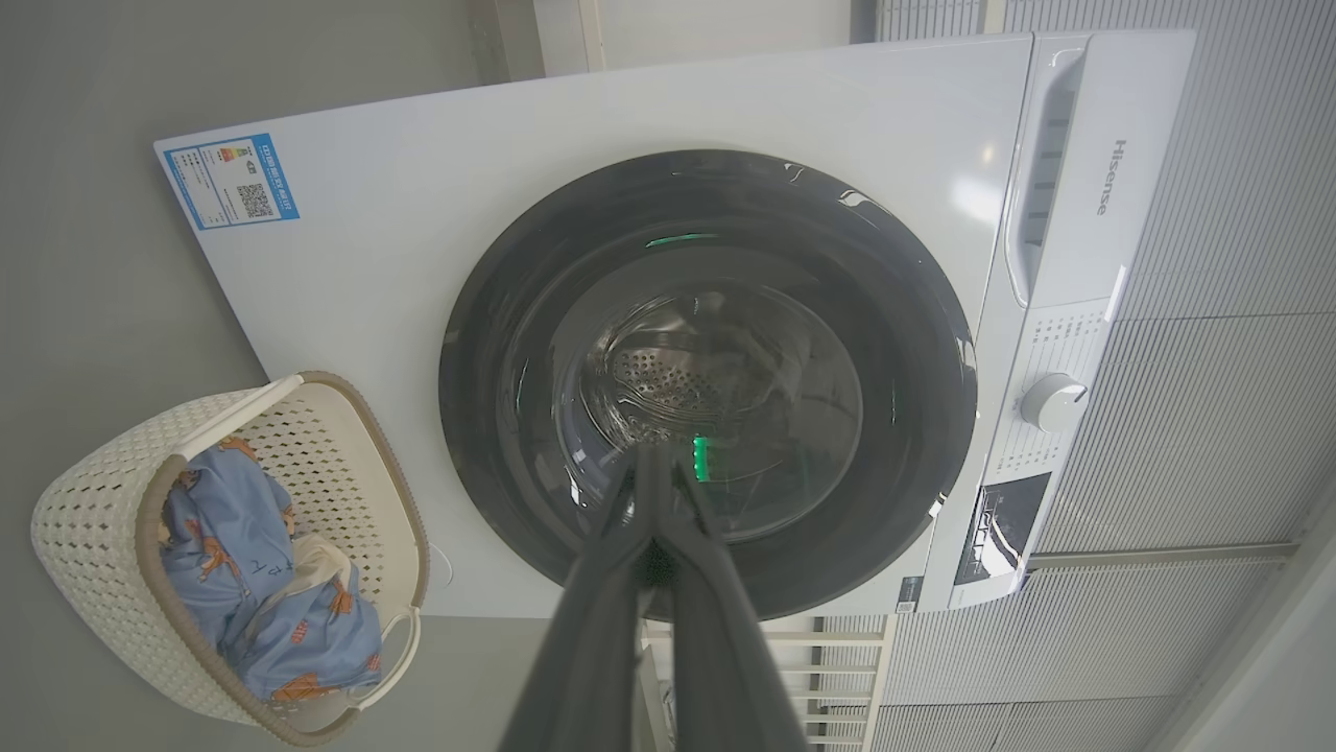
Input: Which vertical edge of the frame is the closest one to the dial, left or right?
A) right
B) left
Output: A
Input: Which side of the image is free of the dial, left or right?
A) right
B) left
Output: B
